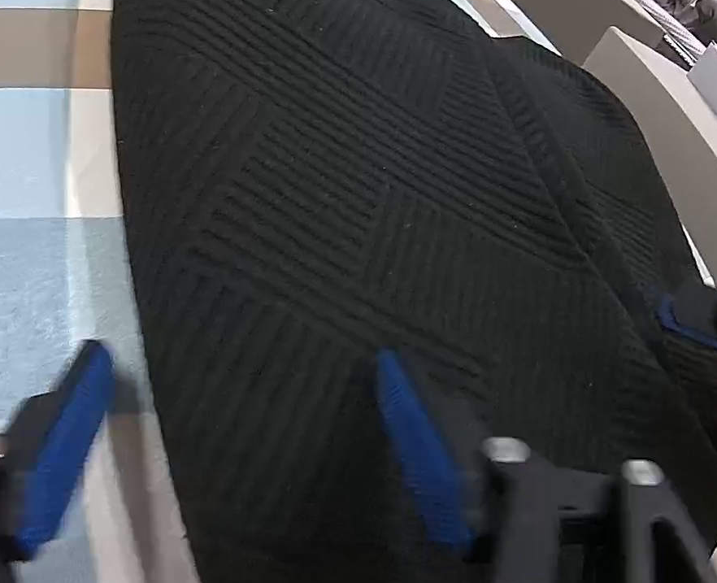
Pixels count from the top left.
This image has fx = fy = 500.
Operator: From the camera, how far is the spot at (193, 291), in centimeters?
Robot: 13.6 centimeters.
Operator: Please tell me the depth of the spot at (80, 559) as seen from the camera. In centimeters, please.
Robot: 11.3 centimeters.
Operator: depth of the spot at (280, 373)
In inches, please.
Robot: 5.4 inches.
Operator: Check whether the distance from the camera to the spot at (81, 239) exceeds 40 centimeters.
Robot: Nope.
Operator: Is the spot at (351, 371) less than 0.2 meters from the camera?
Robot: Yep.
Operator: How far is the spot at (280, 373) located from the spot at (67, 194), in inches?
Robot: 4.3 inches.
